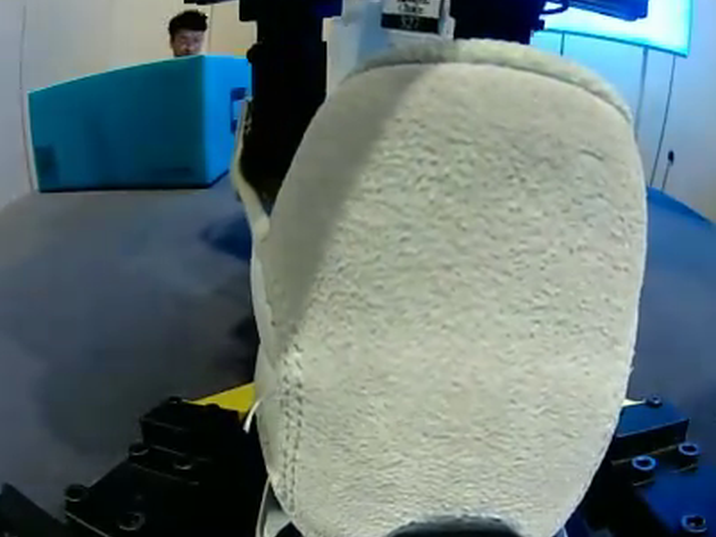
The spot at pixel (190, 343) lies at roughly 17.2 centimeters from the camera.
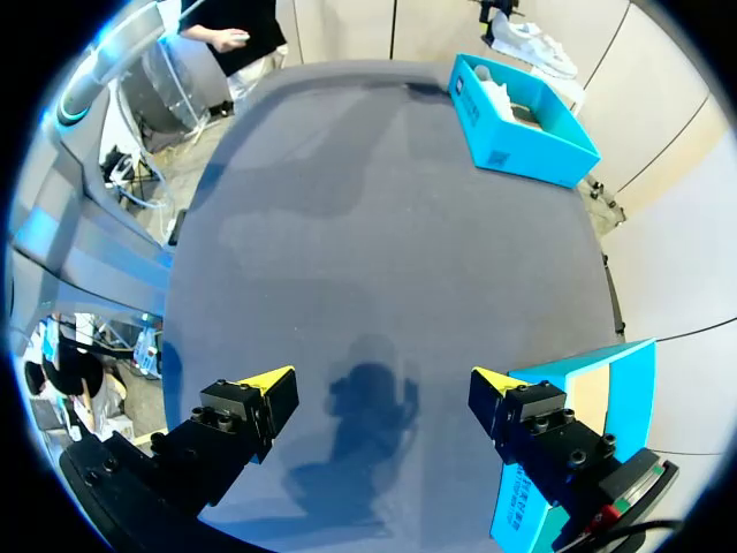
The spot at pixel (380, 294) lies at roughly 36.8 centimeters from the camera.
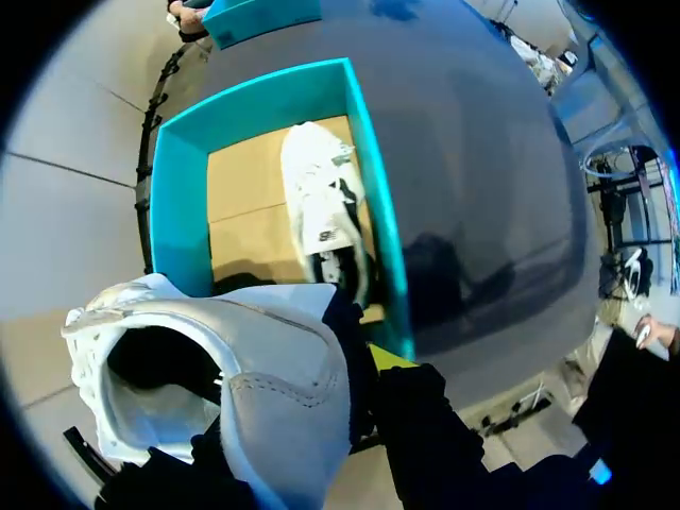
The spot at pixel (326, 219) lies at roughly 25.0 centimeters from the camera.
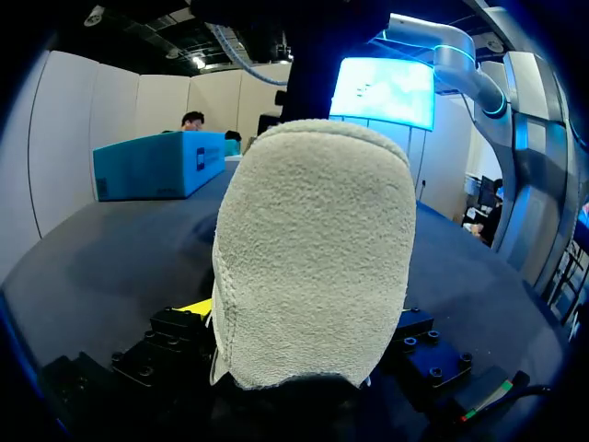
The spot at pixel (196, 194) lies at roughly 39.1 centimeters from the camera.
